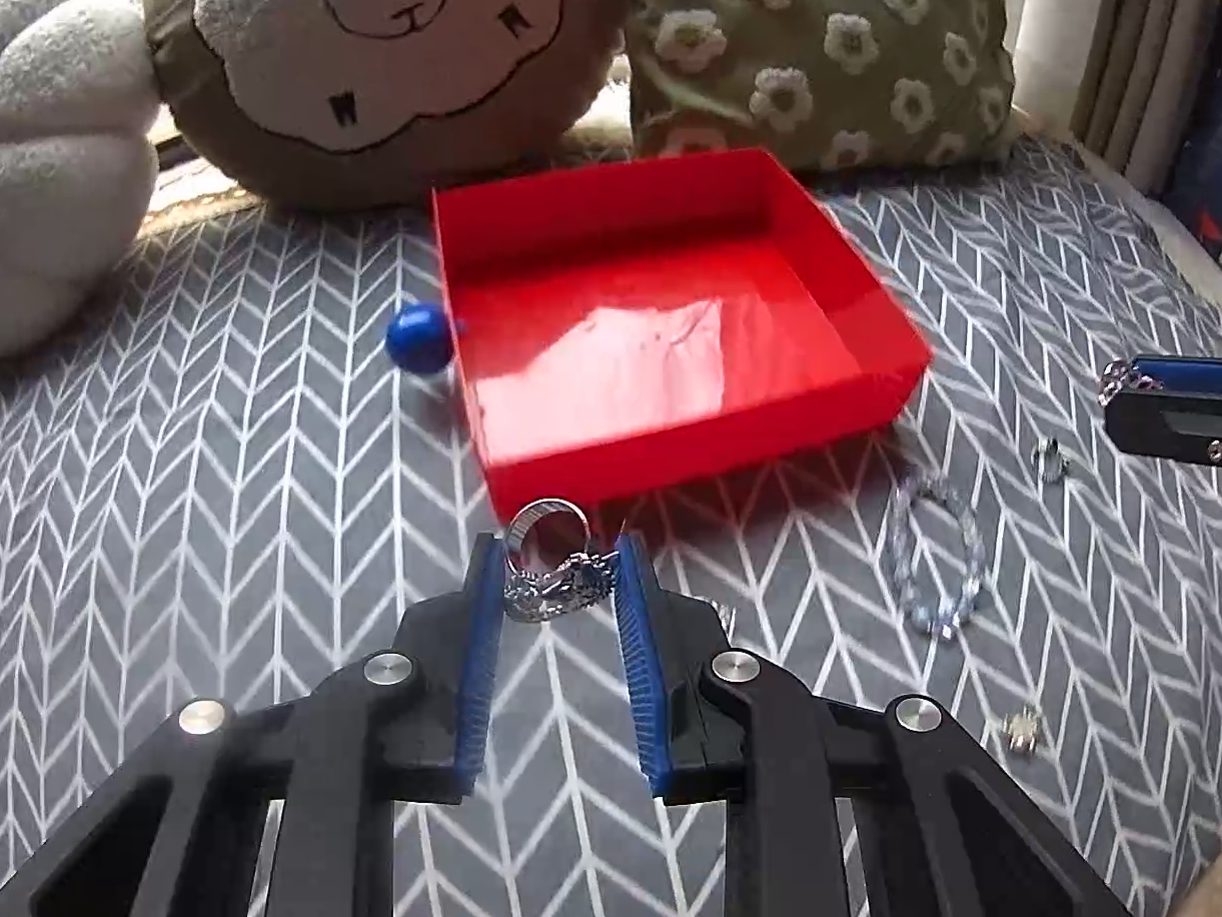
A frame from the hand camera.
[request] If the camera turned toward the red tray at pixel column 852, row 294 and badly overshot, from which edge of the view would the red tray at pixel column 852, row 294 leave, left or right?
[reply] Left
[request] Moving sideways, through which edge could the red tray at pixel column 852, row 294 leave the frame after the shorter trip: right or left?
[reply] Right
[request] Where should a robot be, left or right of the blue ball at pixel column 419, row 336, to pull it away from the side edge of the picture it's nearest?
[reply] Right
